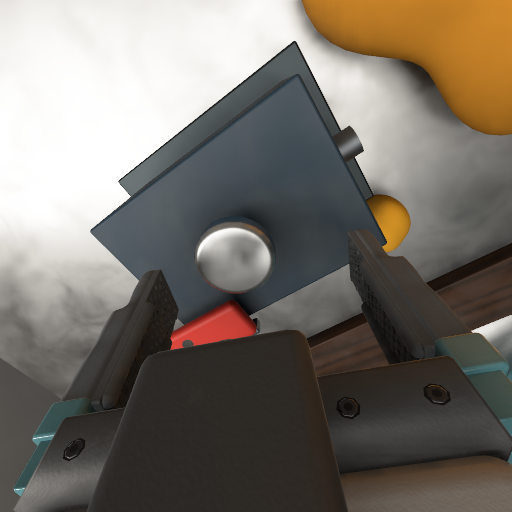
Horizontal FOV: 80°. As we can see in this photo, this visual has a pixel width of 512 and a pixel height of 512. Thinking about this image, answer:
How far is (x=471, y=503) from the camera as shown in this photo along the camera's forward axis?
0.045m

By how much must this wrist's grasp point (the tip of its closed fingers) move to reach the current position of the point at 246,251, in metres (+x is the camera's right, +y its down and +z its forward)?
(-0.006, -0.011, -0.001)

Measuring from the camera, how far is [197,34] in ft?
0.790

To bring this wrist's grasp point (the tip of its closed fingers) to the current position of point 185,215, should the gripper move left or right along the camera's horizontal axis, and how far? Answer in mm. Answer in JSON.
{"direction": "left", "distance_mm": 43}

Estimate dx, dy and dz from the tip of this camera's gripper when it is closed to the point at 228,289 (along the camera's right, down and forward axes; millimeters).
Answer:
(-16, 10, 10)

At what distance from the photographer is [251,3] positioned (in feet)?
0.758

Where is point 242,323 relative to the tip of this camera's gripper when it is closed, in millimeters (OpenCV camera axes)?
(-10, 35, 40)

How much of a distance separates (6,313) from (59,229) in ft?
0.515

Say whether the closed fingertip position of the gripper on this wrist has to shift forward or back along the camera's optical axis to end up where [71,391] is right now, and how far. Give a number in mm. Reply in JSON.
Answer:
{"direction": "back", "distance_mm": 63}

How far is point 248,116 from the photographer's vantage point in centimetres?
15.3

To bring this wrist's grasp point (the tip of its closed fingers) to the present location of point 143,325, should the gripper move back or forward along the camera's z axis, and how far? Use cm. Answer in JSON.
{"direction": "back", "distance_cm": 3.8}

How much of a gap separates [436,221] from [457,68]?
15.7 cm

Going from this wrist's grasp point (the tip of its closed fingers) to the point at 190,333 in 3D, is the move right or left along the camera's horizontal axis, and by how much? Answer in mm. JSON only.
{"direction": "left", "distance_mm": 45}

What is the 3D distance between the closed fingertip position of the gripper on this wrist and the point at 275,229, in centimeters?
3.7

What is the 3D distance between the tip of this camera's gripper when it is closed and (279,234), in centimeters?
3.7

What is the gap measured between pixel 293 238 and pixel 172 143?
5.83 inches

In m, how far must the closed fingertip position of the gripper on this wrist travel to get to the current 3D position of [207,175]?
0.061

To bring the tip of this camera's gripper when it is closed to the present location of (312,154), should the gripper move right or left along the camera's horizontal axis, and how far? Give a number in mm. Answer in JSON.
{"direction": "right", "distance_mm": 30}

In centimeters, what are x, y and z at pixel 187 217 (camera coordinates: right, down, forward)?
(-4.1, -2.3, 18.0)

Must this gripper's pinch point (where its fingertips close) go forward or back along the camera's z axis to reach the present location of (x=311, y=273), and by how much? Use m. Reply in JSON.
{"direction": "forward", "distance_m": 0.040}
